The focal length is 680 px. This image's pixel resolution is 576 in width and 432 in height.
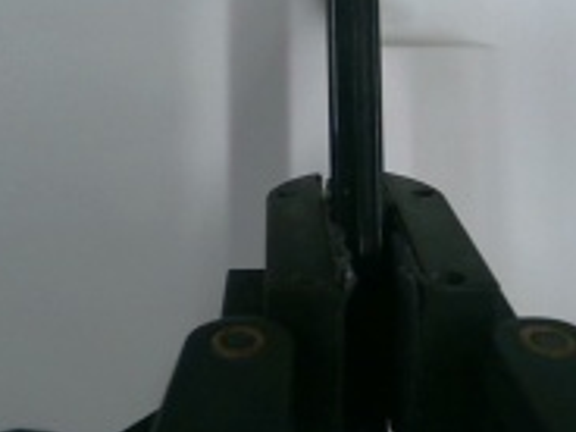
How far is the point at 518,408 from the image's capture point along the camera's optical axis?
6.5 centimetres

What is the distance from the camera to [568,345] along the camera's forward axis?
73 millimetres

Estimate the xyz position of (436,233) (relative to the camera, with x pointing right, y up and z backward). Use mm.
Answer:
(20, -2, -90)

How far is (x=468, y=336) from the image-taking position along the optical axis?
0.08 metres

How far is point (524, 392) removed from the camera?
0.07 m

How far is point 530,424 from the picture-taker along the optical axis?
0.206 feet

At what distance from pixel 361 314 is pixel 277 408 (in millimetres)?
30

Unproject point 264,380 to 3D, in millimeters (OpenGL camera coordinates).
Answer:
(-2, -16, -68)

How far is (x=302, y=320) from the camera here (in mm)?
78

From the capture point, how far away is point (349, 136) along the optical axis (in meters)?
0.09

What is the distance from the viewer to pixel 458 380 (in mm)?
79

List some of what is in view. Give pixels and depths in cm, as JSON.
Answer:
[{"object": "black handle", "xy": [352, 51], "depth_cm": 9.1}]
